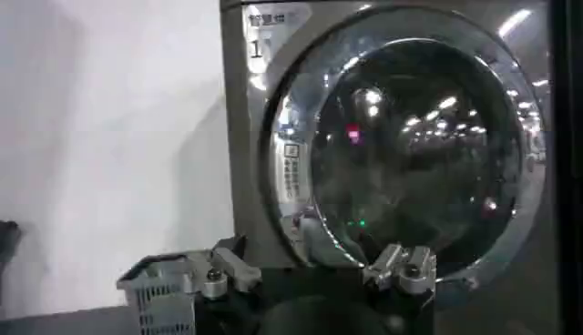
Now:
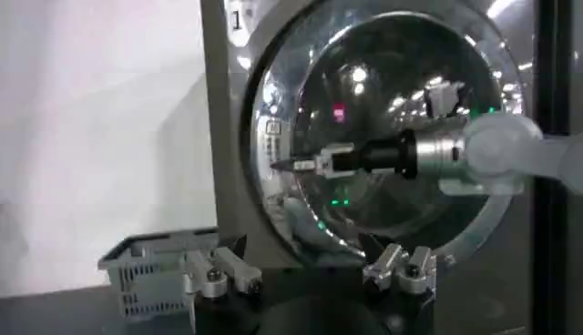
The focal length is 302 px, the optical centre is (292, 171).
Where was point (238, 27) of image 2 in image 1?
[256, 55]
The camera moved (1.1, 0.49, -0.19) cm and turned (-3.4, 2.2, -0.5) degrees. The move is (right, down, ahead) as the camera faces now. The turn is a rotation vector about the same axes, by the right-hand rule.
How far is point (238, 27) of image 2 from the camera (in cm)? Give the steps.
Match in image 1: (256, 55)
Lens distortion: small
Without the rotation = (256, 55) rotated by (3.4, -2.2, 0.5) degrees = (244, 33)
Parallax in x = 244 − 238 = 6 px, too small to triangulate
Depth by eye ≈ 50.5 cm
